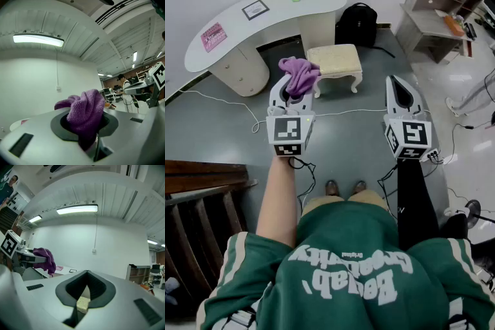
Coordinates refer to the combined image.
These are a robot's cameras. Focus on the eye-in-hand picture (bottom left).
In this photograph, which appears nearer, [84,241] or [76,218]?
[84,241]

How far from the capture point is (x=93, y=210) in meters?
1.022

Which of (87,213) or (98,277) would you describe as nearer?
(98,277)

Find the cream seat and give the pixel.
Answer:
(83, 303)

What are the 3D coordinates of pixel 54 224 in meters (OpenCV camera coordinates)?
(-1.241, -1.013, 1.970)

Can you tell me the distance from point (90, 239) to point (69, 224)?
3.204 ft

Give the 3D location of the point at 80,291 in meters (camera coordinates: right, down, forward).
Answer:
(-0.006, 0.087, 0.082)

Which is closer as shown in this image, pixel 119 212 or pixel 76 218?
pixel 119 212

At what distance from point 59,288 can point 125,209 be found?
1.928m

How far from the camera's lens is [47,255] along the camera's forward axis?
186mm

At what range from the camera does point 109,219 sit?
4.525ft

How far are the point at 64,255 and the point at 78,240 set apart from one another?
2.079ft

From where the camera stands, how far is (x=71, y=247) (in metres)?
1.489

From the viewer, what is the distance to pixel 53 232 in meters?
1.863

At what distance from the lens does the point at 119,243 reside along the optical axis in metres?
1.153

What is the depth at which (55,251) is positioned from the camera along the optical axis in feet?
5.294

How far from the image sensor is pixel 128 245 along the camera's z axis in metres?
1.066

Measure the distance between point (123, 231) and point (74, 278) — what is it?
1744 millimetres
